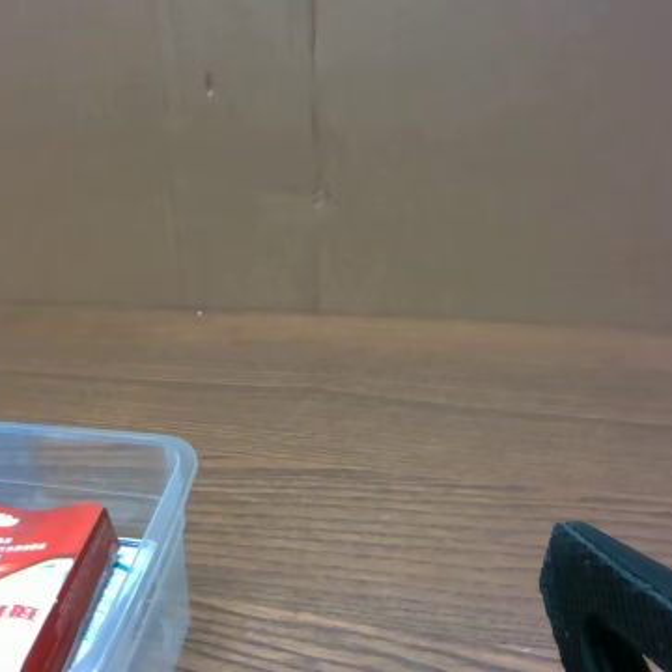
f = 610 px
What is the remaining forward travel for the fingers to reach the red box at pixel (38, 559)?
11.6 centimeters.
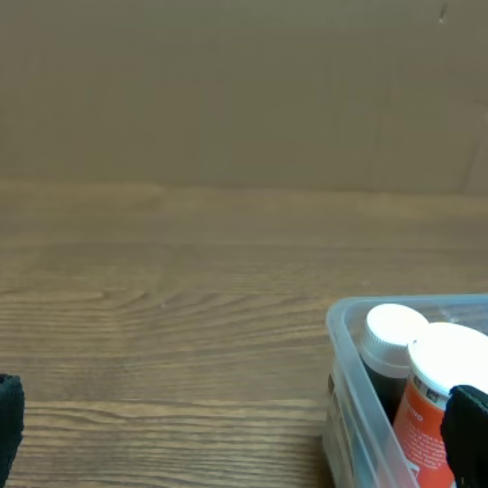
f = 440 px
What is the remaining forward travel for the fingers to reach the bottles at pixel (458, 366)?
4.4 centimeters.
